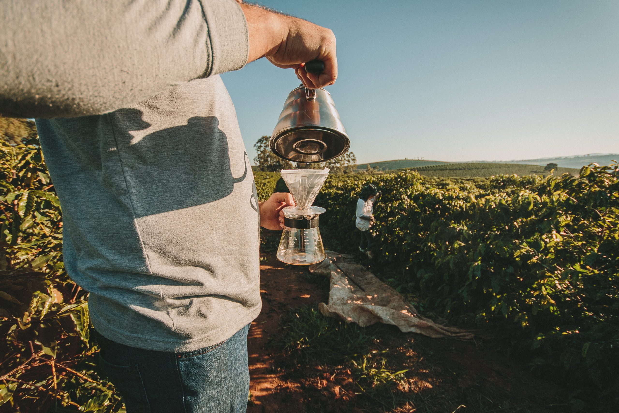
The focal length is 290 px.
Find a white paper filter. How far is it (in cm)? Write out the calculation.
Position in the image: (304, 184)
Edge pixels: (288, 187), (325, 179)
Size in the image = sqrt((325 - 288)^2 + (187 - 179)^2) = 38 px
Actual size: about 8.5 cm
Distance from the camera = focal length * actual size / size in the image = 290 * 8.5 / 38 = 64.9 cm
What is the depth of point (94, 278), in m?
0.415
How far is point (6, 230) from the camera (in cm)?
60.9
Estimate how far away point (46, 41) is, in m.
0.236
